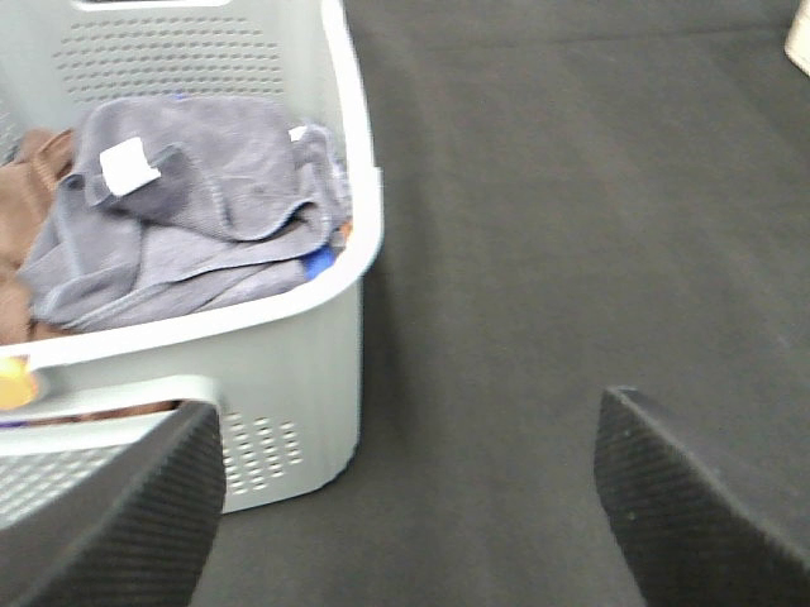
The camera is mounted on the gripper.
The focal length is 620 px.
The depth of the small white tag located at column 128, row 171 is 0.37 meters.
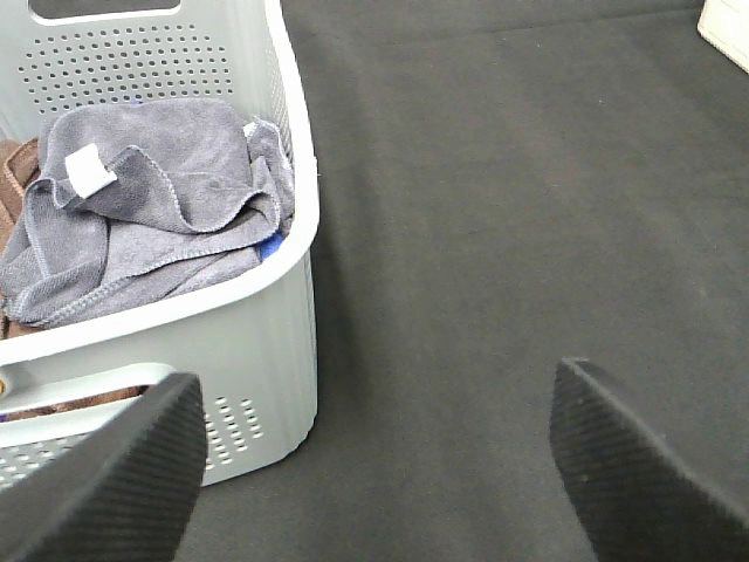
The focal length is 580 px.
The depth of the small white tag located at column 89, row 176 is 0.37 meters.
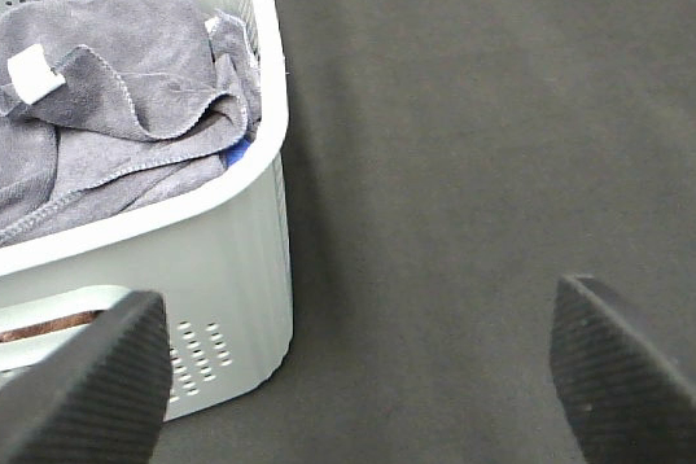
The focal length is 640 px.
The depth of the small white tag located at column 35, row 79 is 0.37 meters.
